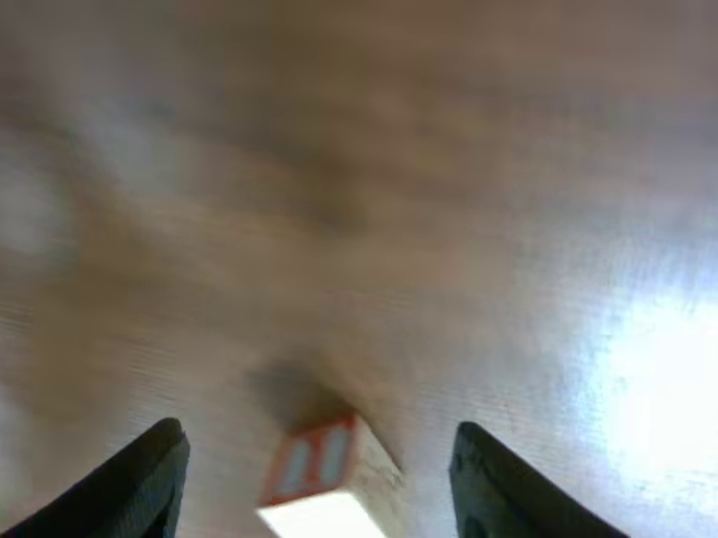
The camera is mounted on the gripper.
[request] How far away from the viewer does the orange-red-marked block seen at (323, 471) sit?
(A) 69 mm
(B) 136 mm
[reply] (B)
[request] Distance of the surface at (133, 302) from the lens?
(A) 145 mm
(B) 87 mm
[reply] (A)
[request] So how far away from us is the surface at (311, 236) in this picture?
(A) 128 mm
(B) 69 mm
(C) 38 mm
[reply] (A)
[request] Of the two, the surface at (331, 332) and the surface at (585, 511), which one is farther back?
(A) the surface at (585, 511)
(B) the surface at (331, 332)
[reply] (B)
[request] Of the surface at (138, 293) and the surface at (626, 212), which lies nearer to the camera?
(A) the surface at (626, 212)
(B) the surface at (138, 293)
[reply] (A)
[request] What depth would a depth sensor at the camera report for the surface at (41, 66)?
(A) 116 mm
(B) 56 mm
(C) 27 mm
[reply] (A)
